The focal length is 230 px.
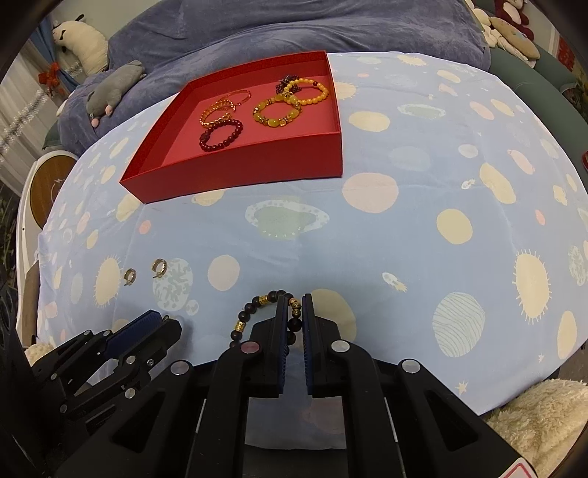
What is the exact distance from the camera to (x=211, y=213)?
0.684 feet

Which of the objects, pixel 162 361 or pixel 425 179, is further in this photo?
pixel 425 179

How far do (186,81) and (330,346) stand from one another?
103.2 cm

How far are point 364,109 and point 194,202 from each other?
22.8 cm

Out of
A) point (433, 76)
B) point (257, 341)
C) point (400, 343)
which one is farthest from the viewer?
point (433, 76)

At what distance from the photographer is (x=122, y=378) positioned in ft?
0.246

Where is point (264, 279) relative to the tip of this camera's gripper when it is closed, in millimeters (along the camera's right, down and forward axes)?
(-25, -13, 42)

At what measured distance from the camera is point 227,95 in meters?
0.312

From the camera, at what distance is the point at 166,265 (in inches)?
7.69

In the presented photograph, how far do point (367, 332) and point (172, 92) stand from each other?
3.471 ft

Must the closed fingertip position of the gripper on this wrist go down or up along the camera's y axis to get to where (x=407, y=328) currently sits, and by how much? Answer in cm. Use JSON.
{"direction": "down", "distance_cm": 1.9}

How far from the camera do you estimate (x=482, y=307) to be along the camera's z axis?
4.98 inches

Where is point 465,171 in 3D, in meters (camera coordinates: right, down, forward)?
(0.174, -0.078, 0.176)

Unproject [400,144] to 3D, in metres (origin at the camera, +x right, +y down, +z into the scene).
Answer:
(0.109, -0.108, 0.203)

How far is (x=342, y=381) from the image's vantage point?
64 millimetres

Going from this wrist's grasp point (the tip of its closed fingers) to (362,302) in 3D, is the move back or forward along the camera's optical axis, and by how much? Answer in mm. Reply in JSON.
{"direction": "forward", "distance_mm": 21}

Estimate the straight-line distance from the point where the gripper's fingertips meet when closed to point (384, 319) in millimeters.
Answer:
63

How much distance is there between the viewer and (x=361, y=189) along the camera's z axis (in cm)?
18.8

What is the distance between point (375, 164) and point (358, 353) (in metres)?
0.179

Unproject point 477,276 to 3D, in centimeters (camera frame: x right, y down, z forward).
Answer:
(14.4, 2.2, 13.7)

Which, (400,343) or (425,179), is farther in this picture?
(425,179)

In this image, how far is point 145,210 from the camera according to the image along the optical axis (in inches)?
9.30

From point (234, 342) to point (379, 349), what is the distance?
103 millimetres

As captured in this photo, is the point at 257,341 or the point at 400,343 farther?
the point at 400,343

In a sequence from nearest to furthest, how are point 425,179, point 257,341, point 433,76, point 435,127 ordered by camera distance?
point 257,341
point 425,179
point 435,127
point 433,76

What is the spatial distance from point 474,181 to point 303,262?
0.192 meters

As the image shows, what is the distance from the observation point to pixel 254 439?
12.1 centimetres
